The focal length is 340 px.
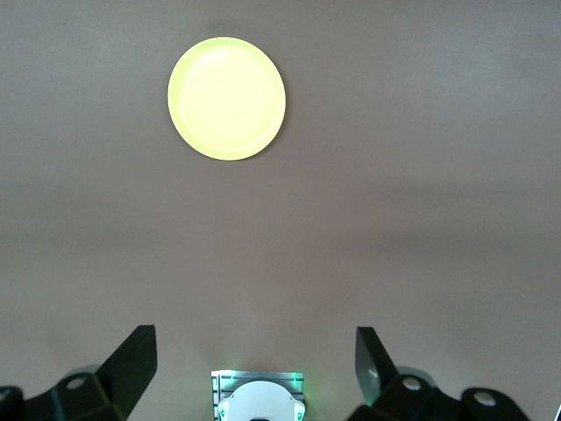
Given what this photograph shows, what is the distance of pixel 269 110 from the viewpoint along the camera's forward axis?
0.547 meters

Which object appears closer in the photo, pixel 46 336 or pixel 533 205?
pixel 533 205

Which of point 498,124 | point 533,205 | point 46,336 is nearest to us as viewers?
point 498,124

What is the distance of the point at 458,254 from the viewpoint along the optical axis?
2.071 ft

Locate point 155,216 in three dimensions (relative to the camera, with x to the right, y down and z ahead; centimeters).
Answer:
(-22.9, 0.8, 61.0)

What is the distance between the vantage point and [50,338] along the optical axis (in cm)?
69.1

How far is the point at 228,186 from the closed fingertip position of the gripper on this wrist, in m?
0.449

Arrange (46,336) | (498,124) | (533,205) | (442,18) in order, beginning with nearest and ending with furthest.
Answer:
(442,18)
(498,124)
(533,205)
(46,336)

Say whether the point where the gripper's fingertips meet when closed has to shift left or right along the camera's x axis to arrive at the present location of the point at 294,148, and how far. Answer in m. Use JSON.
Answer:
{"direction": "right", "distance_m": 0.031}

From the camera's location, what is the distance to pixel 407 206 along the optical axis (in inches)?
23.72

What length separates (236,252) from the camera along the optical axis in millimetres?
631

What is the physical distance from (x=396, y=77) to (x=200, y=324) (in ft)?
1.896

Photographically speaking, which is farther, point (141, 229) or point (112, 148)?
point (141, 229)

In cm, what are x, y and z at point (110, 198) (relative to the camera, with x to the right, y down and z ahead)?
(-30.7, -2.4, 60.0)

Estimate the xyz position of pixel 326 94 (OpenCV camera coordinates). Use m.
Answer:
(0.070, -0.189, 0.545)

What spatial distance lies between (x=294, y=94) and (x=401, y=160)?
21.4 cm

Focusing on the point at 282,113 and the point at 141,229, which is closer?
the point at 282,113

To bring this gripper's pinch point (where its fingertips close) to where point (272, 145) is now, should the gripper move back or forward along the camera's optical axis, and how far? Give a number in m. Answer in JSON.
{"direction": "forward", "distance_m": 0.407}

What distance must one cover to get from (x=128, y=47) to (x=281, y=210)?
35.9 cm

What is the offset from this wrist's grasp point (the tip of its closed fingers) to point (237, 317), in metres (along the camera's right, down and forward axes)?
(-0.078, 0.150, 0.511)

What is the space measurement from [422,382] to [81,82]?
0.628 meters

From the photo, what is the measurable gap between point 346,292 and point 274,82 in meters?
0.404

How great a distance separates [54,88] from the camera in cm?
54.3

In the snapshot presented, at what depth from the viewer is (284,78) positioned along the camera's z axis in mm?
538

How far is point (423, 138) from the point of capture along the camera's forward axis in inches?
22.28

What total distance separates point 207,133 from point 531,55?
0.529 meters

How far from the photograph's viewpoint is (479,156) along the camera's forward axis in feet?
1.886
